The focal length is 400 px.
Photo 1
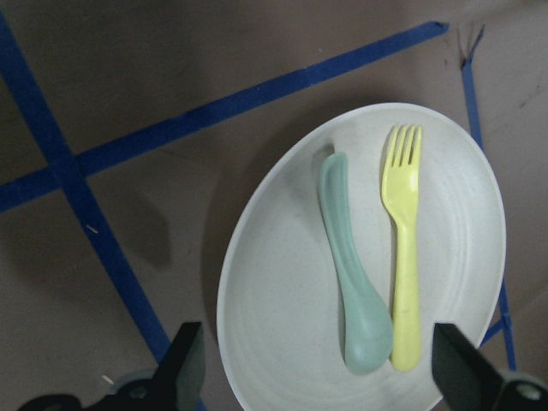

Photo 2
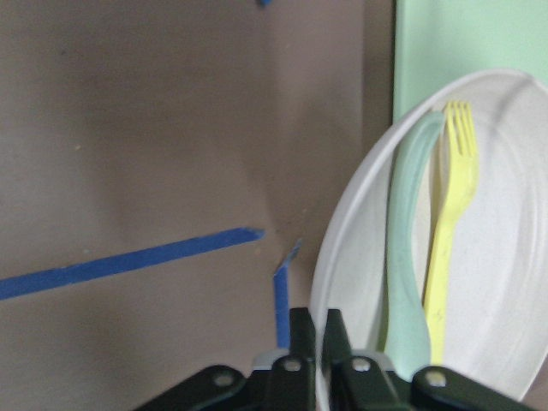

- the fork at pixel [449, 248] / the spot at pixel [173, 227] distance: 0.152 metres.
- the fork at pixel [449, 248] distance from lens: 0.221 metres.
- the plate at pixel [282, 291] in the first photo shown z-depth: 0.226 metres.
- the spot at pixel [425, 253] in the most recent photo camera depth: 0.219 metres.
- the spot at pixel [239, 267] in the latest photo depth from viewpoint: 0.231 metres.
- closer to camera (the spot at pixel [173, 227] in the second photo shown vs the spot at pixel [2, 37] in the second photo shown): The spot at pixel [2, 37] in the second photo shown.
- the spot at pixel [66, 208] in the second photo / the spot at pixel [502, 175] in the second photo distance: 0.238 metres.
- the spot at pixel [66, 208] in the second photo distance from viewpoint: 0.184 metres.
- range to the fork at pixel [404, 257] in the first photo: 0.245 metres.
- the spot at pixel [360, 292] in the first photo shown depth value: 0.237 metres.
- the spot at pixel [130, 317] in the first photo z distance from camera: 0.190 metres.
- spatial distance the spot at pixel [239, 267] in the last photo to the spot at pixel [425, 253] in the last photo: 0.105 metres.
